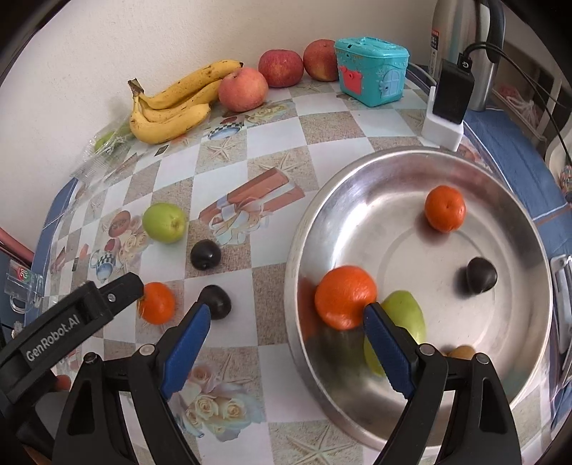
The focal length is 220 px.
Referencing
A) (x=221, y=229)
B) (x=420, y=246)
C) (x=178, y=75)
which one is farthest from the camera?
(x=178, y=75)

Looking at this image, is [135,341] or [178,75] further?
[178,75]

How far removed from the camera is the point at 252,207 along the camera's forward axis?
0.642 feet

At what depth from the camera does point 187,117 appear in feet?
0.85

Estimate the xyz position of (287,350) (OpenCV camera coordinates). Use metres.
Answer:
(0.002, 0.074, 0.142)

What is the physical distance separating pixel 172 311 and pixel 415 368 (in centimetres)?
17.4

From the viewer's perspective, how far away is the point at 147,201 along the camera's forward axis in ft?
0.78

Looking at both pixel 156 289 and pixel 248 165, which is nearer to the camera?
pixel 156 289

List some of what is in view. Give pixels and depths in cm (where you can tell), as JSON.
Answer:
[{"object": "table orange", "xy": [156, 302], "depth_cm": 14.9}, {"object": "plum", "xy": [481, 275]}, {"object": "green fruit", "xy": [404, 315], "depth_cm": 10.6}, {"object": "white stand", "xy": [442, 132], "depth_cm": 17.2}, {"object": "metal bowl", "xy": [358, 172], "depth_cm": 15.2}]

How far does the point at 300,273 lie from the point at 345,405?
8.5cm

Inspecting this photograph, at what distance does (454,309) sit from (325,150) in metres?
0.19

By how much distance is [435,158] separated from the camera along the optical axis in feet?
0.48

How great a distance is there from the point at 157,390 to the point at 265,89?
1.079ft

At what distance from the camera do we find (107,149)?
27.7 cm

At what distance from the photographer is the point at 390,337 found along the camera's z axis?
0.08m

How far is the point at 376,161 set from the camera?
0.497 feet

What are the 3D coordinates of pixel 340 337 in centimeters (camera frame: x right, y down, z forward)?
(3.7, 6.1, 13.4)

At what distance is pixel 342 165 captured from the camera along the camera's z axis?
0.19m
